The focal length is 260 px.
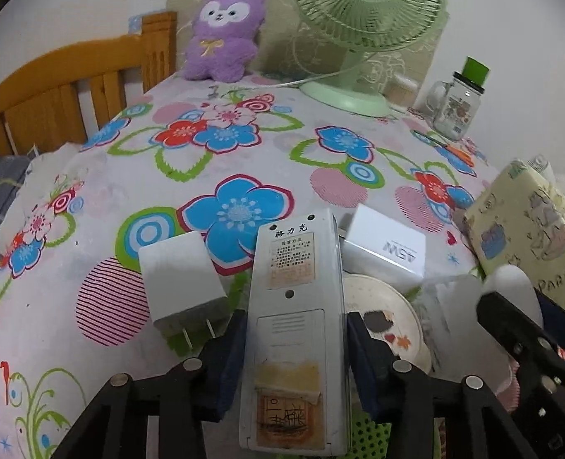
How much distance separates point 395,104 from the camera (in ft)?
1.461

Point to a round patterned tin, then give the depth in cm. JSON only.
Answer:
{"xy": [383, 316], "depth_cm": 12.9}

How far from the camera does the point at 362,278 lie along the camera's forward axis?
147 millimetres

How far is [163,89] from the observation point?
0.351 meters

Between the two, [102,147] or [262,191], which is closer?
[262,191]

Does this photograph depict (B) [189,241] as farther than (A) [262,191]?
No

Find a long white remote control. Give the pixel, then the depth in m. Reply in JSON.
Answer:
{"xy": [294, 333], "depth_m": 0.097}

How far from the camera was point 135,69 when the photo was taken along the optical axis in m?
0.425

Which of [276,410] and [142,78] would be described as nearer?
[276,410]

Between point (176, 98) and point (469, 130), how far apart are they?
70.8 cm

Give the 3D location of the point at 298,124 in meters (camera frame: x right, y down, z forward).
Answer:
(0.019, -0.132, 0.300)

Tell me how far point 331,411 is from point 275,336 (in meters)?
0.039

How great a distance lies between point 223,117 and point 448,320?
305 mm

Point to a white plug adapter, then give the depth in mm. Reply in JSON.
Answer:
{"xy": [182, 282], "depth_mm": 115}

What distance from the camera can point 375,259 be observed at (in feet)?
0.472

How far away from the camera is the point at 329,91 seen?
37.4cm

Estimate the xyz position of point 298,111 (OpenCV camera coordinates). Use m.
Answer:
(0.020, -0.168, 0.332)

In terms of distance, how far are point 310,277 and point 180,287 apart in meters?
0.062

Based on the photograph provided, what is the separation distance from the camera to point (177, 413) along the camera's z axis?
0.051 meters

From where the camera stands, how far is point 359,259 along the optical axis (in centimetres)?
14.8
